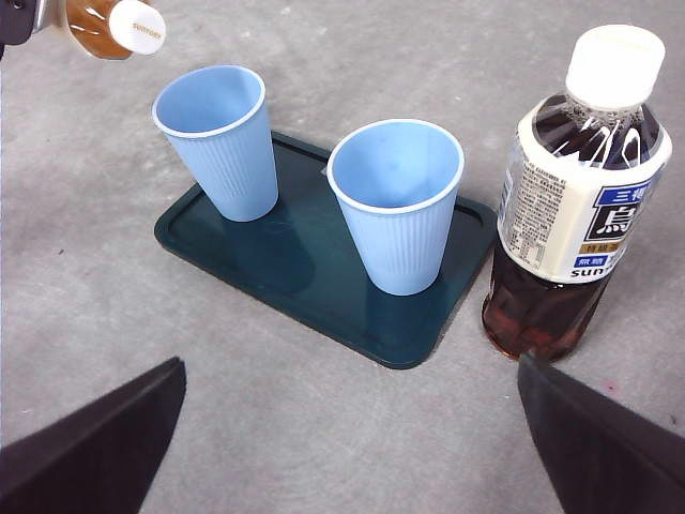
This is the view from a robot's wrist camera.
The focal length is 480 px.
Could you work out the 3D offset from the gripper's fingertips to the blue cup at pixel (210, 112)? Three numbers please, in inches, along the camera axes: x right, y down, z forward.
(-4.5, -5.7, 10.5)

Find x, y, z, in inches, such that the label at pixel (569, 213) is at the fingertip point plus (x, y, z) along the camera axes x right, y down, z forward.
(3.6, -1.9, 3.2)

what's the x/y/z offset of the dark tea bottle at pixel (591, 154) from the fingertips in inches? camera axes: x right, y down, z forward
(3.7, -2.7, 2.6)

